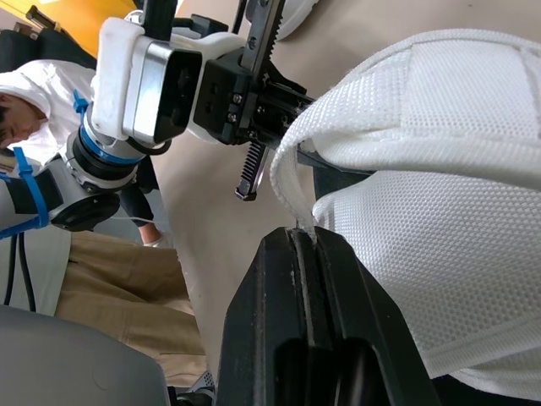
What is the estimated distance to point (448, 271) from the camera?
3.67 inches

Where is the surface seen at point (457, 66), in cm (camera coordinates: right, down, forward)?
(3.9, -2.9, 6.8)

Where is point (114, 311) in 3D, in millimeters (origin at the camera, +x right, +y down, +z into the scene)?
(-351, 238, 736)

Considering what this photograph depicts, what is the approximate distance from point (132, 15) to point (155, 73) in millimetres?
33

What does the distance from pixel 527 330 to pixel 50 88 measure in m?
1.257

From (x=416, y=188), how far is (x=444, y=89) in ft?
0.166

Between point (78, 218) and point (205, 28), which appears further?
point (78, 218)

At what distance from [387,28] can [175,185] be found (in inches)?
9.99

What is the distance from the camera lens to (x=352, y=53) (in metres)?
0.236

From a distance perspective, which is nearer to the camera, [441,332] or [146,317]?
[441,332]

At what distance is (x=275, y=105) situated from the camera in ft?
0.564

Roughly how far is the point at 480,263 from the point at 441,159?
0.045m

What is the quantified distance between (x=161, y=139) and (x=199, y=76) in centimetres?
4.1

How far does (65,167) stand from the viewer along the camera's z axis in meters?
0.291

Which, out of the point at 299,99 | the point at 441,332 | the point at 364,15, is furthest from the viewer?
the point at 364,15

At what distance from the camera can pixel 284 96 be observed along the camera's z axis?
0.582ft

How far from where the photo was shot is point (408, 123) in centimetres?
6.4

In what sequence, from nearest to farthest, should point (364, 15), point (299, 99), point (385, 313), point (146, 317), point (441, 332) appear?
point (385, 313) < point (441, 332) < point (299, 99) < point (364, 15) < point (146, 317)

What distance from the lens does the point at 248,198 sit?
0.686 feet

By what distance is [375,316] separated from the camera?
0.200ft

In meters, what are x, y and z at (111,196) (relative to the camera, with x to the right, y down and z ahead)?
(-0.155, -0.008, 0.319)

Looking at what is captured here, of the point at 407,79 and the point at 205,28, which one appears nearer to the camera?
the point at 407,79

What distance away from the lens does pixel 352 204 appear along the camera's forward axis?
14.0 centimetres
